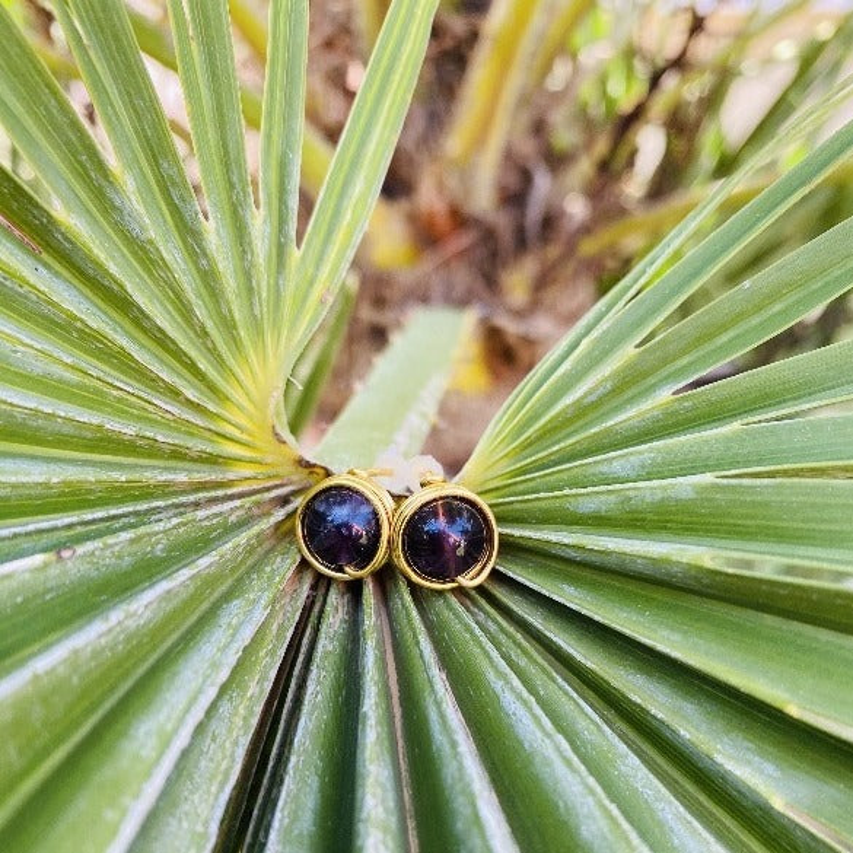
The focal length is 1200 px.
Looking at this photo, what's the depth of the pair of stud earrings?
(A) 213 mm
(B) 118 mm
B
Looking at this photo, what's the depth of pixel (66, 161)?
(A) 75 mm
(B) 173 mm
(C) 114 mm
C
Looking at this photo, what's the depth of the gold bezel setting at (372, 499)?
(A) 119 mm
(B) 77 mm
A
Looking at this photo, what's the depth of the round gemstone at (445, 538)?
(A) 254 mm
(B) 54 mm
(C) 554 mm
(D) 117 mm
D
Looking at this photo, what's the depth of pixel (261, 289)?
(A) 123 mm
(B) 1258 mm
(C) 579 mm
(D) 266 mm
A
